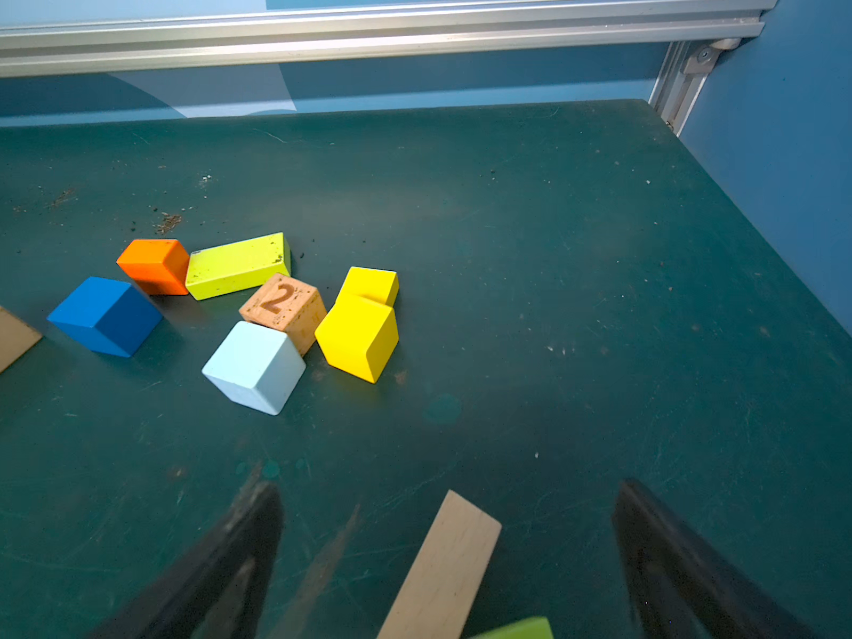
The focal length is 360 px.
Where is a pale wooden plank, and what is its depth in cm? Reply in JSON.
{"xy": [442, 565], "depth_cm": 13.4}
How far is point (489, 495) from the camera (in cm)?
16.2
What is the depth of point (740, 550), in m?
0.149
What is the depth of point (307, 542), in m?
0.152
